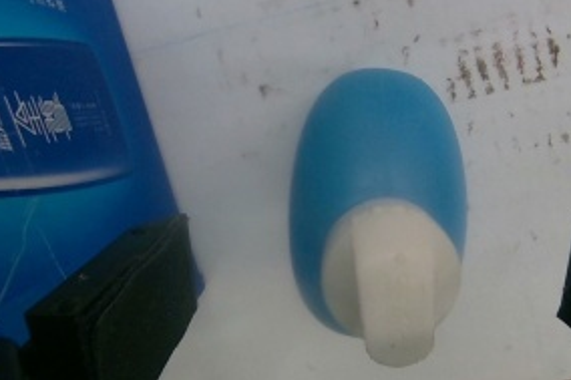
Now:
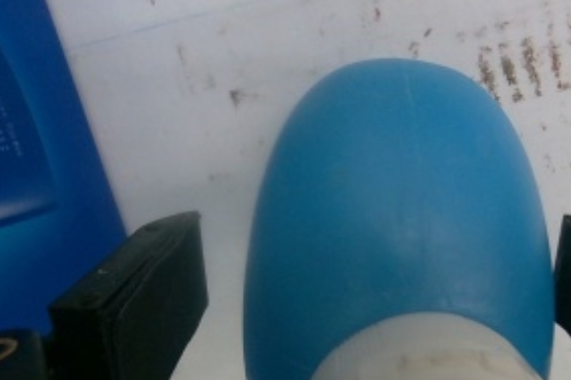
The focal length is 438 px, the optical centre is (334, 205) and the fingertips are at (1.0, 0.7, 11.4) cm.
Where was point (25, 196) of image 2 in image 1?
[112, 164]
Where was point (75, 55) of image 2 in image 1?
[138, 58]
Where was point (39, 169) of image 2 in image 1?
[120, 145]
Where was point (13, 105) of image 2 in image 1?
[104, 97]
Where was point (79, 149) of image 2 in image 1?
[143, 132]
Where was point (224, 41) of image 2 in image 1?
[255, 46]
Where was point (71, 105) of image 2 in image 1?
[137, 97]
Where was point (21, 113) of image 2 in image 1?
[108, 103]
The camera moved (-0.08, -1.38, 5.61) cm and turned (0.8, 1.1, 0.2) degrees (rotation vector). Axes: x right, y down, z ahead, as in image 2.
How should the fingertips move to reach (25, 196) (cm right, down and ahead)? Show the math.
In image 1: (112, 164)
Lens distortion: small
With the camera's turn undone = (112, 164) rotated by (-0.8, -1.1, -0.2) degrees = (101, 171)
Parallax in x = 101 − 25 = 76 px
Pixels from centre = 101 − 334 = -233 px
Depth = (focal length × move right − pixels from centre × move ahead) ÷ parallax = (438 × (-0.08) − (-233) × 5.61) ÷ 76 = (-35.04 − (-1307.13)) ÷ 76 = 1272.09 ÷ 76 = 16.7 cm
Right of the camera ≈ -11.9 cm
Down from the camera ≈ -0.4 cm
Offset = (right, down, depth) − fingertips = (-11.9, -0.4, 16.7) − (1.0, 0.7, 11.4) = (-12.9, -1.1, 5.3) cm
If I closed now, would that point be between the fingertips? no
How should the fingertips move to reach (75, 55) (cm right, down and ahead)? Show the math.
In image 1: (138, 58)
Lens distortion: small
With the camera's turn undone = (138, 58) rotated by (-0.8, -1.1, -0.2) degrees = (128, 64)
Parallax in x = 128 − 75 = 53 px
Pixels from centre = 128 − 334 = -206 px
Depth = (focal length × move right − pixels from centre × move ahead) ÷ parallax = (438 × (-0.08) − (-206) × 5.61) ÷ 53 = (-35.04 − (-1155.66)) ÷ 53 = 1120.62 ÷ 53 = 21.1 cm
Right of the camera = (x − centre x) × depth ÷ focal length = (75 − 334) × 21.1 ÷ 438 = -12.5 cm
Down from the camera = (y − centre y) × depth ÷ focal length = (55 − 205) × 21.1 ÷ 438 = -7.2 cm
Offset = (right, down, depth) − fingertips = (-12.5, -7.2, 21.1) − (1.0, 0.7, 11.4) = (-13.5, -7.9, 9.7) cm
If I closed now, would that point be between the fingertips? no
